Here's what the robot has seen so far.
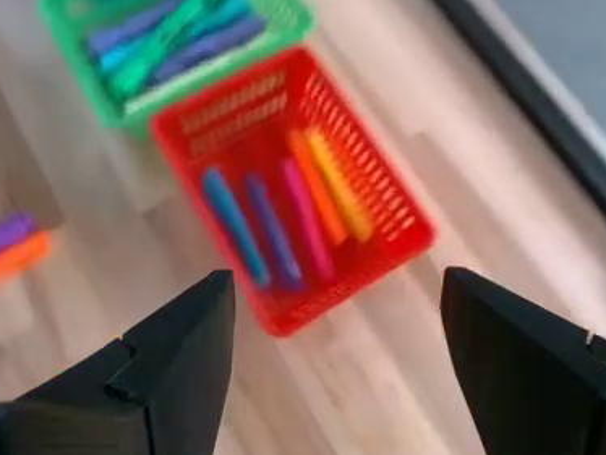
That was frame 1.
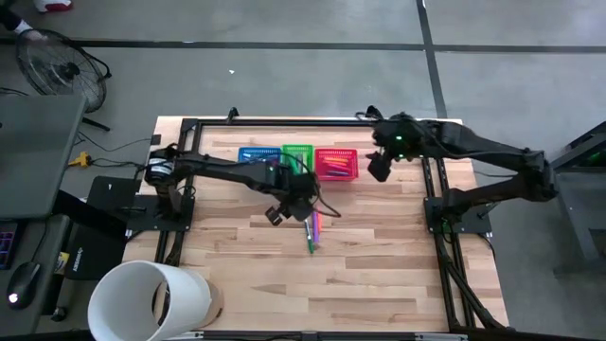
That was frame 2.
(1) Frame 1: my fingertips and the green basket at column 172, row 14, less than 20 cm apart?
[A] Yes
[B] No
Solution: [B] No
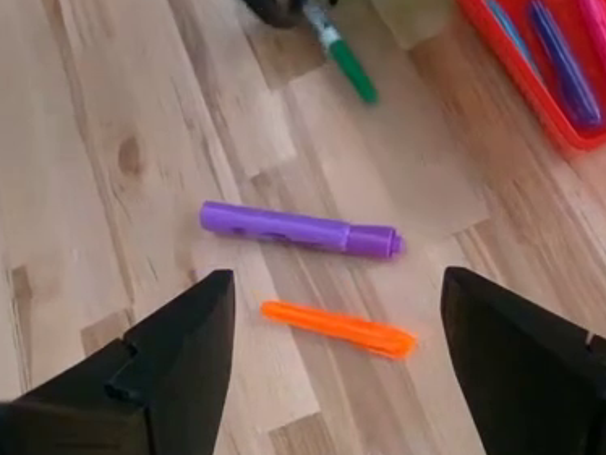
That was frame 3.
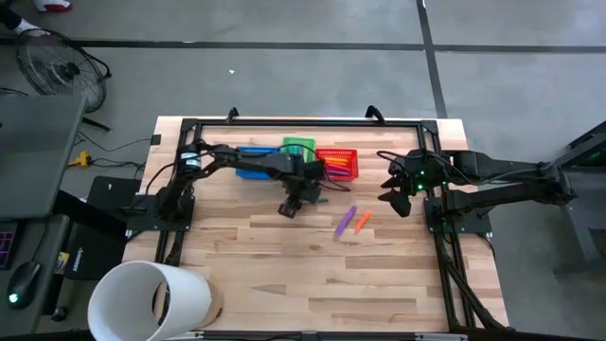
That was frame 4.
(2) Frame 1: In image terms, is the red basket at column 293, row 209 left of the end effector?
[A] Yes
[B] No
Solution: [A] Yes
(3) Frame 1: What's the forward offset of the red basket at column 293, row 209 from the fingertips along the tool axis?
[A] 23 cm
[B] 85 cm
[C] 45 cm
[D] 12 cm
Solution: [A] 23 cm
